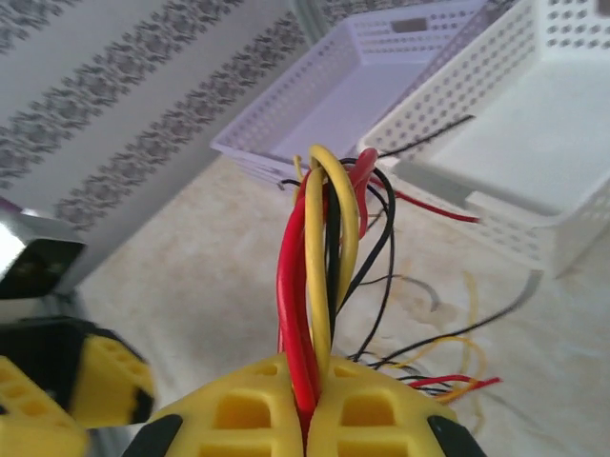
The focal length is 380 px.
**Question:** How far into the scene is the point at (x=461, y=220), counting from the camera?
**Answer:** 318 mm

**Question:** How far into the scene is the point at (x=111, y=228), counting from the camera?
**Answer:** 692 mm

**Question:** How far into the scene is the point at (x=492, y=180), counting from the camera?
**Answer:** 377 mm

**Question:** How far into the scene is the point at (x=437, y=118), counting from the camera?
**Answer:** 421 mm

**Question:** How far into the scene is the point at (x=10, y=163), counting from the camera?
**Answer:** 570 mm

